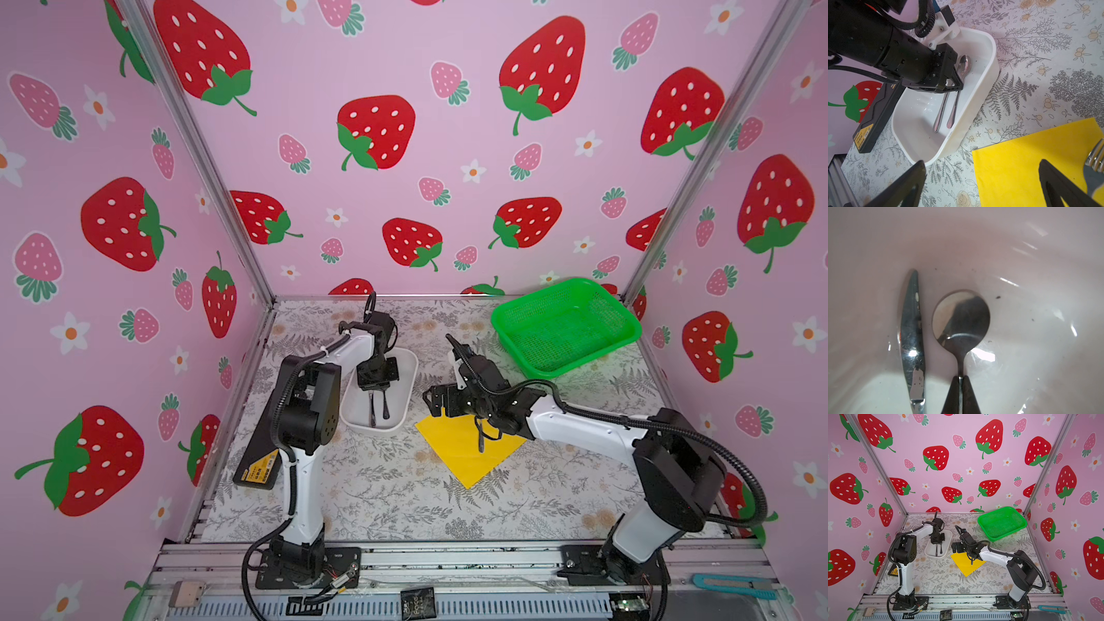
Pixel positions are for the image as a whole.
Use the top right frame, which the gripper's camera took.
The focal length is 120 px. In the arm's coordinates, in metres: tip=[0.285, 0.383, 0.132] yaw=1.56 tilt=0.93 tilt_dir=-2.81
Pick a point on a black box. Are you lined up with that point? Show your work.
Black box: pixel (872, 116)
Where the gripper would land if lowered straight down: (1009, 158)
Error right in the image ≈ -0.405 m
Error up in the image ≈ 0.106 m
Image right, in the arm's axes = (cos(yaw), sin(yaw)) = (cos(1.56), sin(1.56)) = (0.011, 1.000)
Image up, in the arm's axes = (-sin(yaw), cos(yaw)) = (-1.000, 0.011)
Move = error right * image right + error up * image up = -0.405 * (0.011, 1.000) + 0.106 * (-1.000, 0.011) = (-0.110, -0.404) m
New position = tip + move = (0.285, 0.383) + (-0.110, -0.404) = (0.175, -0.021) m
Length of the move = sqrt((-0.110)^2 + (-0.404)^2) = 0.419 m
Lined up (within 0.02 m)? 0.419 >= 0.02, so no
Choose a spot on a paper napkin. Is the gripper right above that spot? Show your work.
Paper napkin: pixel (1012, 170)
Where the gripper would land if lowered straight down: (1009, 158)
Error right in the image ≈ 0.002 m
Error up in the image ≈ -0.016 m
Image right, in the arm's axes = (cos(yaw), sin(yaw)) = (cos(1.56), sin(1.56)) = (0.011, 1.000)
Image up, in the arm's axes = (-sin(yaw), cos(yaw)) = (-1.000, 0.011)
Move = error right * image right + error up * image up = 0.002 * (0.011, 1.000) + (-0.016) * (-1.000, 0.011) = (0.016, 0.002) m
New position = tip + move = (0.285, 0.383) + (0.016, 0.002) = (0.301, 0.385) m
Length of the move = sqrt(0.016^2 + 0.002^2) = 0.016 m
Lined up (within 0.02 m)? 0.016 < 0.02, so yes
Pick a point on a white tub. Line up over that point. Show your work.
White tub: pixel (991, 59)
Where the gripper would land if lowered straight down: (1009, 158)
Error right in the image ≈ -0.001 m
Error up in the image ≈ 0.138 m
Image right, in the arm's axes = (cos(yaw), sin(yaw)) = (cos(1.56), sin(1.56)) = (0.011, 1.000)
Image up, in the arm's axes = (-sin(yaw), cos(yaw)) = (-1.000, 0.011)
Move = error right * image right + error up * image up = -0.001 * (0.011, 1.000) + 0.138 * (-1.000, 0.011) = (-0.138, 0.001) m
New position = tip + move = (0.285, 0.383) + (-0.138, 0.001) = (0.147, 0.384) m
Length of the move = sqrt((-0.138)^2 + 0.001^2) = 0.138 m
Lined up to begin with (within 0.02 m)? 0.138 >= 0.02, so no
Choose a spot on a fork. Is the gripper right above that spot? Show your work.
Fork: pixel (1094, 176)
Where the gripper would land if lowered straight down: (1009, 158)
Error right in the image ≈ 0.106 m
Error up in the image ≈ -0.018 m
Image right, in the arm's axes = (cos(yaw), sin(yaw)) = (cos(1.56), sin(1.56)) = (0.011, 1.000)
Image up, in the arm's axes = (-sin(yaw), cos(yaw)) = (-1.000, 0.011)
Move = error right * image right + error up * image up = 0.106 * (0.011, 1.000) + (-0.018) * (-1.000, 0.011) = (0.019, 0.106) m
New position = tip + move = (0.285, 0.383) + (0.019, 0.106) = (0.304, 0.489) m
Length of the move = sqrt(0.019^2 + 0.106^2) = 0.108 m
Lined up (within 0.02 m)? 0.108 >= 0.02, so no
